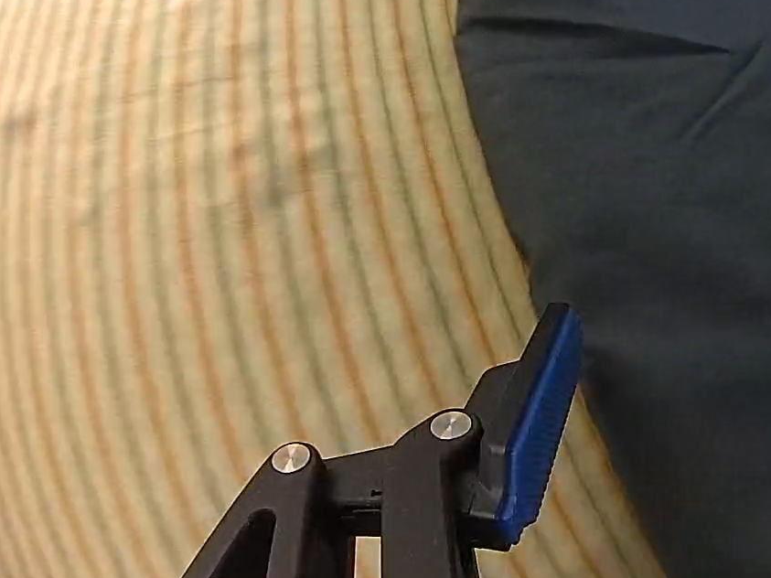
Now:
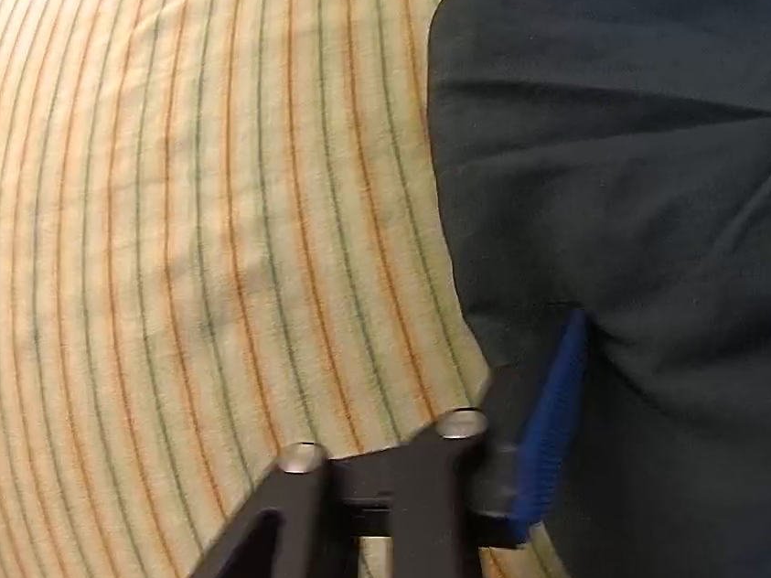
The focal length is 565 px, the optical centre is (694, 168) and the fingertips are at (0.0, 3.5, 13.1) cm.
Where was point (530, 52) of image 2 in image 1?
out of view
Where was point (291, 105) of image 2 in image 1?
[345, 25]
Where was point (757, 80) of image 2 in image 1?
[715, 32]
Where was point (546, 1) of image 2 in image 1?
out of view
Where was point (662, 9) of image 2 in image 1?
out of view
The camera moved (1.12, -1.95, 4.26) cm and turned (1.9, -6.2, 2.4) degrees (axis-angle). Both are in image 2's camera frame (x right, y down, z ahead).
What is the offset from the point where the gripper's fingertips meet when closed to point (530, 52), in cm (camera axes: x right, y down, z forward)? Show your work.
Match in image 1: out of view, so can't triangulate
Estimated depth ≈ 13.7 cm
Right of the camera ≈ -4.2 cm
Down from the camera ≈ -2.9 cm
Offset = (right, down, depth) - fingertips = (-4.2, -2.9, 13.7) - (0.0, 3.5, 13.1) = (-4.2, -6.4, 0.6) cm
Is that point where the fingertips would close? no
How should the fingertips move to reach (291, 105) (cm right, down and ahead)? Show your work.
Match in image 1: (345, 25)
Lens distortion: too large to triangulate
Estimated depth ≈ 12.1 cm
Right of the camera ≈ -10.7 cm
Down from the camera ≈ -1.7 cm
Offset = (right, down, depth) - fingertips = (-10.7, -1.7, 12.1) - (0.0, 3.5, 13.1) = (-10.7, -5.2, -1.0) cm
Is that point where the fingertips would close? no
